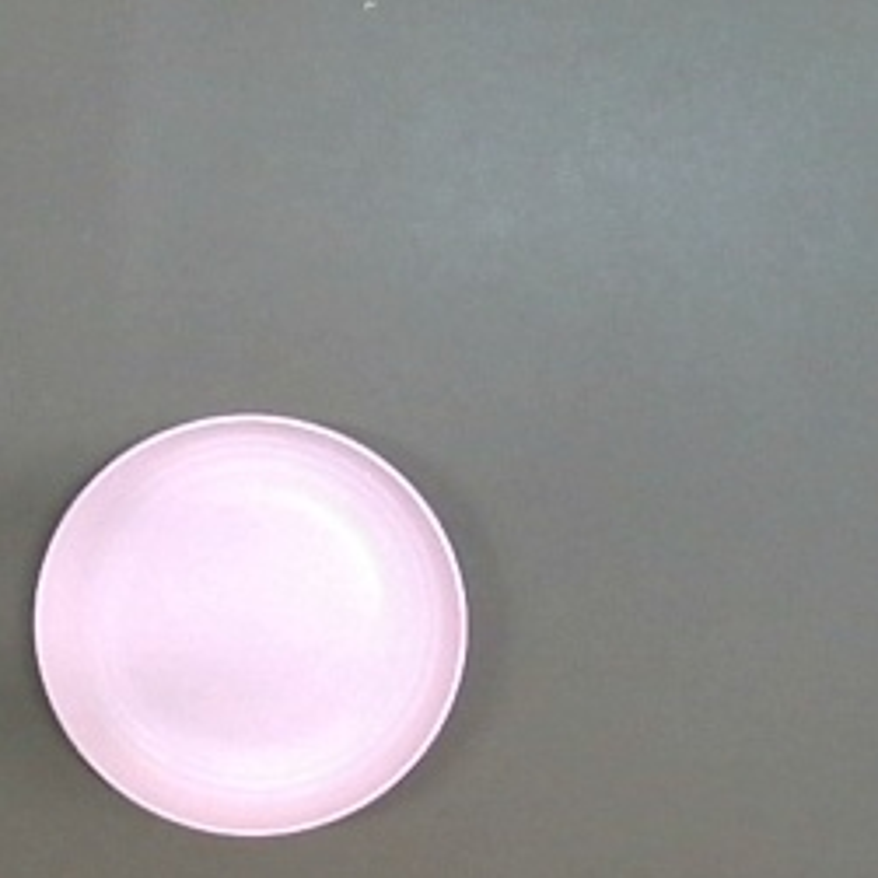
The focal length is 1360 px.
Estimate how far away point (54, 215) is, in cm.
61.4
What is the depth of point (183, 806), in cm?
63.8
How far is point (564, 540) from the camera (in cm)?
63.6
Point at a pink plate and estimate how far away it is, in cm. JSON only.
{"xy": [246, 624], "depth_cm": 63.5}
